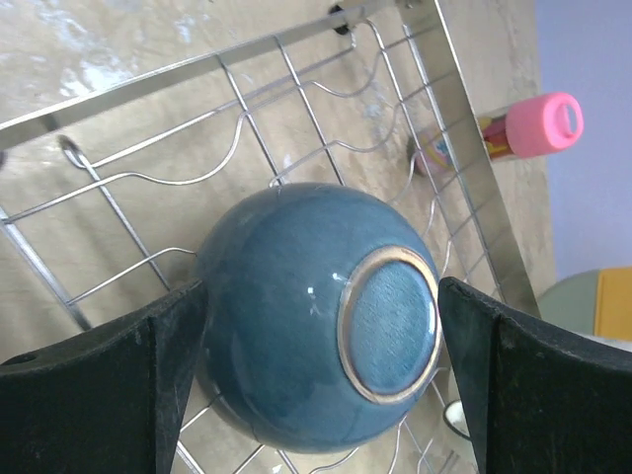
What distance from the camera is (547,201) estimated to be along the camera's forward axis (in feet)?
1.769

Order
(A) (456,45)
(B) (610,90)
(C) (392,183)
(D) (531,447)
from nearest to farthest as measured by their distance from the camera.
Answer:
(D) (531,447) < (C) (392,183) < (A) (456,45) < (B) (610,90)

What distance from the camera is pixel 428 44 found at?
0.279 m

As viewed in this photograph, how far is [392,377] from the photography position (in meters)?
0.144

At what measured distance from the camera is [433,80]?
0.961 ft

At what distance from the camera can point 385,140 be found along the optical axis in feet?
1.096

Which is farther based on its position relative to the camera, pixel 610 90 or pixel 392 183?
pixel 610 90

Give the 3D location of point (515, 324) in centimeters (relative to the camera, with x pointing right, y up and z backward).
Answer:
(4.7, -2.0, -9.4)

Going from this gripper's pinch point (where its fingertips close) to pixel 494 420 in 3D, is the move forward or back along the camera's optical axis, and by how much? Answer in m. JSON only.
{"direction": "back", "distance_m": 0.048}

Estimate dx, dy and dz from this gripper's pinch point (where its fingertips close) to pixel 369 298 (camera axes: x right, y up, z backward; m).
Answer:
(0.018, -0.004, 0.010)

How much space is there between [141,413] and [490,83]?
0.488 m

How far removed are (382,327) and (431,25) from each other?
0.755ft

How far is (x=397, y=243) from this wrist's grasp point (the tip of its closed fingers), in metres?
0.034

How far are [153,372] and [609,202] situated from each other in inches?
23.11

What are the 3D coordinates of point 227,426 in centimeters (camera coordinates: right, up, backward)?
(-5.9, -11.4, -23.9)

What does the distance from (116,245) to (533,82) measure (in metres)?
0.557

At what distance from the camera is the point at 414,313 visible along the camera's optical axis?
149mm

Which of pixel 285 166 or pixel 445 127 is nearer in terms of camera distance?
pixel 285 166

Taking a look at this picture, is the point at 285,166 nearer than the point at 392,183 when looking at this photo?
Yes

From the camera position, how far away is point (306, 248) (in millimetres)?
140

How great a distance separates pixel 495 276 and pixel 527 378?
29.3 centimetres

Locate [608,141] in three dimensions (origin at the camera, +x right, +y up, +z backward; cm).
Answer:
(37.3, 13.1, -49.9)

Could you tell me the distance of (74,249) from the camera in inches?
7.60

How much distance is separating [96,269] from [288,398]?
12.9cm

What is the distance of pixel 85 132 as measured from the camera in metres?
0.197

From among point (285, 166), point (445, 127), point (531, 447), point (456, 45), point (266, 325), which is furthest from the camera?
point (456, 45)

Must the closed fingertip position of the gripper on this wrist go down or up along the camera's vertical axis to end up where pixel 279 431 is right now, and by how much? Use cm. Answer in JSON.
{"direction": "down", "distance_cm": 5.2}
